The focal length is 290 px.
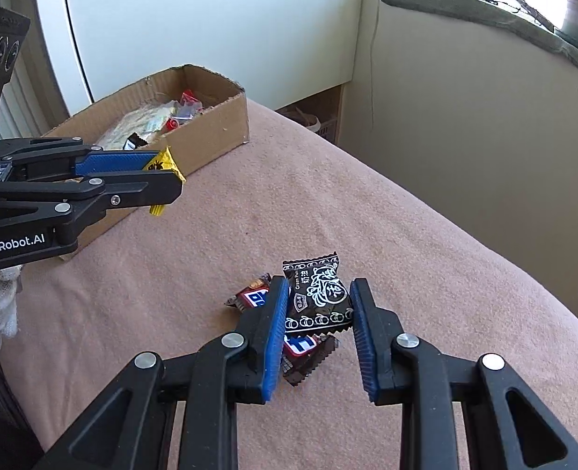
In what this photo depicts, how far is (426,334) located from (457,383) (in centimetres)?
13.7

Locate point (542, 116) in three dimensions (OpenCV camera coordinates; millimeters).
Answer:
(477, -217, 352)

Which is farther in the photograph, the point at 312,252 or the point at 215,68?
the point at 215,68

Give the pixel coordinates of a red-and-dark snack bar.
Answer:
(258, 296)

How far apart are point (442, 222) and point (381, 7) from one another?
56.5cm

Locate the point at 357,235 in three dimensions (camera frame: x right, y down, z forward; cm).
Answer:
(5.7, 0.1, 23.7)

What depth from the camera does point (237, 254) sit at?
0.229m

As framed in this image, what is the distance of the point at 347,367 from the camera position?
175 mm

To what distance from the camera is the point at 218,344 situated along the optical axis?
7.9 centimetres

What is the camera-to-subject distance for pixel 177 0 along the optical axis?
298 mm

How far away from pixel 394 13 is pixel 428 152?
34.6cm

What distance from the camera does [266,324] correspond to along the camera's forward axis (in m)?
0.089

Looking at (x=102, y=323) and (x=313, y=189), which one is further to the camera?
(x=313, y=189)

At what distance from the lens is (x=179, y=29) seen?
337 mm

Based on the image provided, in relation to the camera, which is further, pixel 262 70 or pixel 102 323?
pixel 262 70

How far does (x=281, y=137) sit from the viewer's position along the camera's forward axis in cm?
31.7

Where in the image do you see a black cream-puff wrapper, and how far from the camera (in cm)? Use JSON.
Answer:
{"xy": [318, 298], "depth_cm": 11.7}

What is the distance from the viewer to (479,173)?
533 mm

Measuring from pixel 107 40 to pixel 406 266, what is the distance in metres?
0.459
